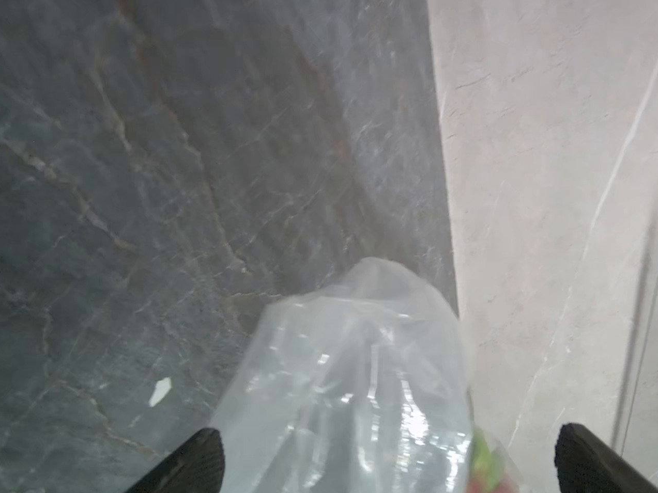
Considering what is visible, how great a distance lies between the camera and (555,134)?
333mm

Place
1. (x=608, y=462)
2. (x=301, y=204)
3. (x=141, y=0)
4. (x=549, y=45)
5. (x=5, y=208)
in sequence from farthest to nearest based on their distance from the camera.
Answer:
1. (x=549, y=45)
2. (x=301, y=204)
3. (x=141, y=0)
4. (x=5, y=208)
5. (x=608, y=462)

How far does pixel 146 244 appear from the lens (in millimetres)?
145

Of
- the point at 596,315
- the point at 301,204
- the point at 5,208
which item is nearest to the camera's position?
the point at 5,208

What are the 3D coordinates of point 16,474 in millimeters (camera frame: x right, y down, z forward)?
(-91, 64, 121)

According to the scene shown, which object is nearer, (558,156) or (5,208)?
(5,208)

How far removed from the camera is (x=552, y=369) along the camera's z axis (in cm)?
45.5

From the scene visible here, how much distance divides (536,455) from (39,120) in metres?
0.726

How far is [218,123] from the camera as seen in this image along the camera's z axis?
16.5 cm

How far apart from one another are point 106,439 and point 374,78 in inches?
9.70

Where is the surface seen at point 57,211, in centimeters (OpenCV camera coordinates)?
(-8.2, -1.0, 12.5)

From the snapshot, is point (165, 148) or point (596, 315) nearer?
point (165, 148)

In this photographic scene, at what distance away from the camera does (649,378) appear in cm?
37.5

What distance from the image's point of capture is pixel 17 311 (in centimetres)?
11.9

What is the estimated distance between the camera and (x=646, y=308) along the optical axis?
34.4 centimetres

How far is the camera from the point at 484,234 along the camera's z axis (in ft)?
1.399

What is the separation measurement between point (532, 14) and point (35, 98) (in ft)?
1.228

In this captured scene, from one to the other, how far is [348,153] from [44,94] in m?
0.154

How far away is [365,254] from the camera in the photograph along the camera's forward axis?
26.3 cm

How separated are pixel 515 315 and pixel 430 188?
0.777 ft

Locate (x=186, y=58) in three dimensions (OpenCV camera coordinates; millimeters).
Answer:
(-55, -70, 153)

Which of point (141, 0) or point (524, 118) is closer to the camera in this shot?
point (141, 0)

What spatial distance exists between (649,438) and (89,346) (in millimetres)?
638
